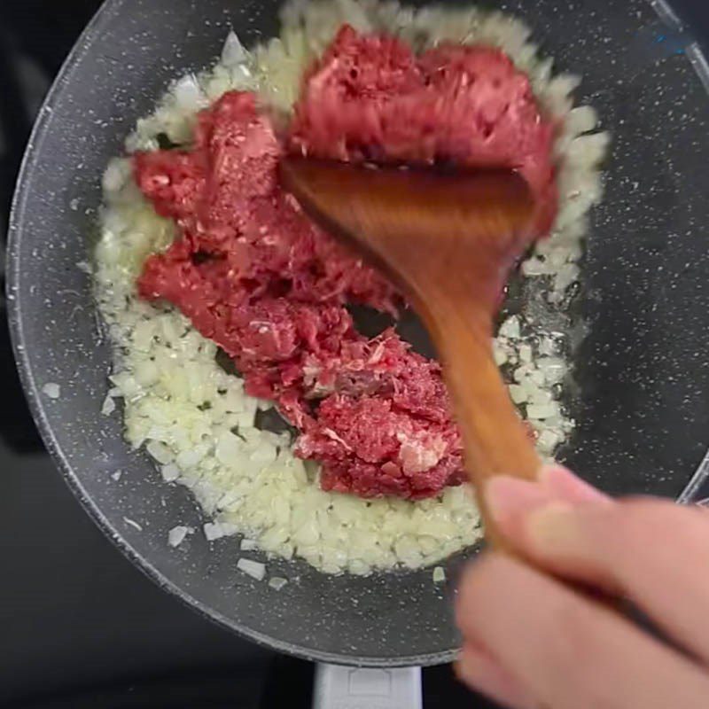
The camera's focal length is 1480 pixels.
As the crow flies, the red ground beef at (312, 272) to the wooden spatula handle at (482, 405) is 5.3 inches.
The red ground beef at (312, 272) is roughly 6.6 inches across.
